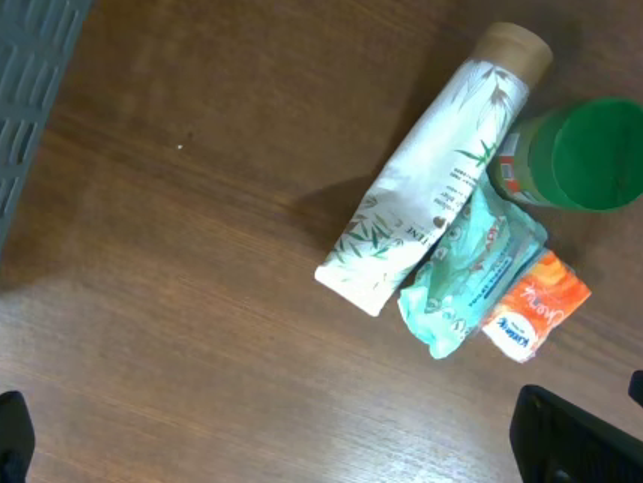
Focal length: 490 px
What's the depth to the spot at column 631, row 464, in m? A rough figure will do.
0.07m
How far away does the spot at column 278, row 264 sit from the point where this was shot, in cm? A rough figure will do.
37cm
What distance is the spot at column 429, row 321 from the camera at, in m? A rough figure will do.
0.34m
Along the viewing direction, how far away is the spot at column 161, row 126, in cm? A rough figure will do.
34cm
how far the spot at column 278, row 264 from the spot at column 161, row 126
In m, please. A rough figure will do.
0.13m
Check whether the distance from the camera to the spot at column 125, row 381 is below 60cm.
yes
